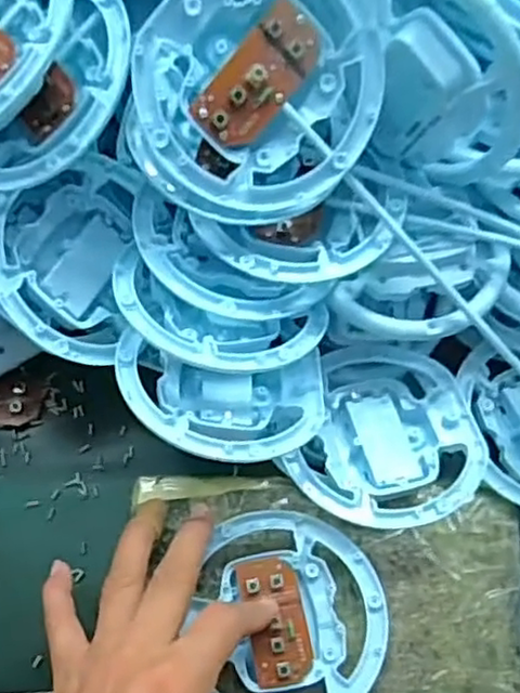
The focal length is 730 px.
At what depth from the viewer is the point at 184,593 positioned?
0.310 meters

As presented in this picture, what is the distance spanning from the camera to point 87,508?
0.397 meters

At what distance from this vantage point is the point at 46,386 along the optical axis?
42.6 centimetres

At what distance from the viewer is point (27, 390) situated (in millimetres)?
422

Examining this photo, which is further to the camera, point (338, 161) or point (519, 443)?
point (519, 443)

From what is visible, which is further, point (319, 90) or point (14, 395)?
point (14, 395)

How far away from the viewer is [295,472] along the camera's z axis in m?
0.368

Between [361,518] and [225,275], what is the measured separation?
5.33 inches

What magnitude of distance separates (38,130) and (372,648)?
0.946 ft

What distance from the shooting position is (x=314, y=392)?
14.41 inches

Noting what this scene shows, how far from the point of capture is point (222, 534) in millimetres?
355

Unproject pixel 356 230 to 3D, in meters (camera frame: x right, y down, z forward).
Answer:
(0.046, -0.054, 0.374)

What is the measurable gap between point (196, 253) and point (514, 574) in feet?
0.760

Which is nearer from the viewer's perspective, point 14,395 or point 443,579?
point 443,579

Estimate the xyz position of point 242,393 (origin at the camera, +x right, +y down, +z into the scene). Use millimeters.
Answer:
(-9, 24, 361)

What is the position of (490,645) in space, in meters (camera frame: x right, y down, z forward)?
(0.117, 0.152, 0.362)

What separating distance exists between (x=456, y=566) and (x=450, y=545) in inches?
0.46

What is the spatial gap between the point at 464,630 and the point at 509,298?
0.173 m

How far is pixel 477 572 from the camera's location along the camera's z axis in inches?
14.87

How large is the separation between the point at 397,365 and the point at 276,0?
0.604ft

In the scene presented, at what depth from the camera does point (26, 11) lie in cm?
34.2
